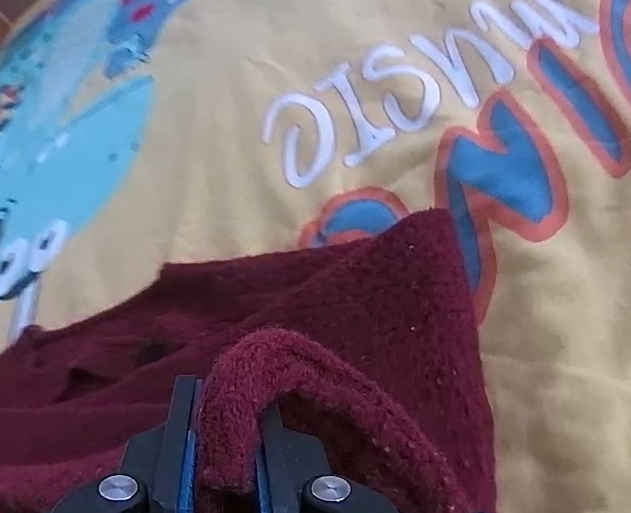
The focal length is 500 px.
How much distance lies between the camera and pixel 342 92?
385 millimetres

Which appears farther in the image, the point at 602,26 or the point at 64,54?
the point at 64,54

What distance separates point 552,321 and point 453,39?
25.1cm

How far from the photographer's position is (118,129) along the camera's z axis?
0.567 m

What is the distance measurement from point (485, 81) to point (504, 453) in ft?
0.788

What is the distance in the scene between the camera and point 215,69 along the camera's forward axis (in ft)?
1.701

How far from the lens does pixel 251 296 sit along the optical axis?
284mm

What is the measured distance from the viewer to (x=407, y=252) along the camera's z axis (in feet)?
0.782

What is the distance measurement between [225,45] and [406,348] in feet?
1.529

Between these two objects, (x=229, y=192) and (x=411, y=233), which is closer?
(x=411, y=233)

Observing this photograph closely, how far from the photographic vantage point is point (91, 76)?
78.3 centimetres

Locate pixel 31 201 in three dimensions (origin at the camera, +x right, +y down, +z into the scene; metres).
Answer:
(-0.377, -0.076, 0.585)

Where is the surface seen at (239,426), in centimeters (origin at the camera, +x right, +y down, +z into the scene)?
(-1.5, 3.6, 9.9)

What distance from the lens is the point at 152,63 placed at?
2.126 ft

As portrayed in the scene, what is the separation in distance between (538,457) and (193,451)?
161 mm

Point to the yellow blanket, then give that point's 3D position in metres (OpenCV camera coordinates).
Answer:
(600, 354), at (0.129, 0.042, 0.192)

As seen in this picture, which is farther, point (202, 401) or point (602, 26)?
point (602, 26)

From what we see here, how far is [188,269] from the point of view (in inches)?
12.52
